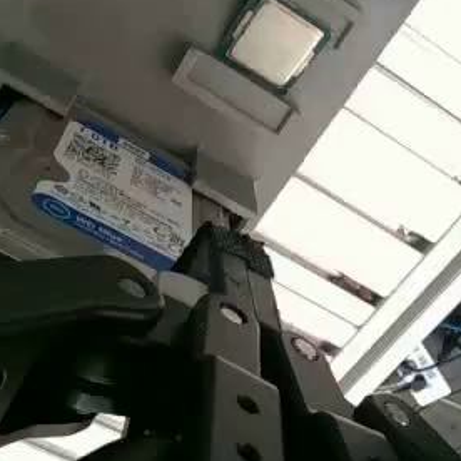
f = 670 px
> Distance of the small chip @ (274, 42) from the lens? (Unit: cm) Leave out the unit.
27.9
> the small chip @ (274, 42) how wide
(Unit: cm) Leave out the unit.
3.5
